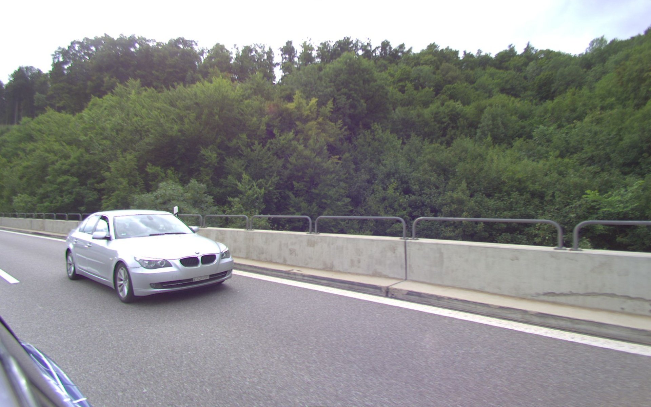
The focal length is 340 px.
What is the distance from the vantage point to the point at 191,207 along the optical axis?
21.2m

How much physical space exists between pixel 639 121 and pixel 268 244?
41662 millimetres

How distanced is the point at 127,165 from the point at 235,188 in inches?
437

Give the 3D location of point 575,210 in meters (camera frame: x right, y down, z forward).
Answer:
(19.58, 0.63, 25.97)

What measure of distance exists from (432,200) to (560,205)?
955 cm

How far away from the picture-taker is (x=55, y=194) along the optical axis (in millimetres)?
30984

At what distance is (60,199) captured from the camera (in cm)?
2980

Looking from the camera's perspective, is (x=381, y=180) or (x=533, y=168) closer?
(x=533, y=168)

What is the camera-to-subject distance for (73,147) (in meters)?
41.2

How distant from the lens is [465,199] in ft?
89.1

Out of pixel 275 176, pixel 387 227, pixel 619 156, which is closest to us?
pixel 275 176

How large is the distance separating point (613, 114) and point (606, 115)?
2.67 feet

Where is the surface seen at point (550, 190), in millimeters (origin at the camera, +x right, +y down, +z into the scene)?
(20294, -1019, 29904)

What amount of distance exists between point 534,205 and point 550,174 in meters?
8.94

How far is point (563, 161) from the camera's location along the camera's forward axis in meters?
33.6

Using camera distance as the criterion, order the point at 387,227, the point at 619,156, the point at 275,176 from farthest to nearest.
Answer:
the point at 619,156
the point at 387,227
the point at 275,176

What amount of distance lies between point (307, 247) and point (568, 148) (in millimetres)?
41232

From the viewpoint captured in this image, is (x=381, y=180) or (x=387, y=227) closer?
(x=387, y=227)

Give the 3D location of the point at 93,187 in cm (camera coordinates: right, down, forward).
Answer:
(-2068, -132, 3085)

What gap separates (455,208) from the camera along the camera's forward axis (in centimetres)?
2702

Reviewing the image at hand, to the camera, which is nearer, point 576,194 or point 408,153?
point 576,194

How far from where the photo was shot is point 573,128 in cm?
4634

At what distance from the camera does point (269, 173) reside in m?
28.0
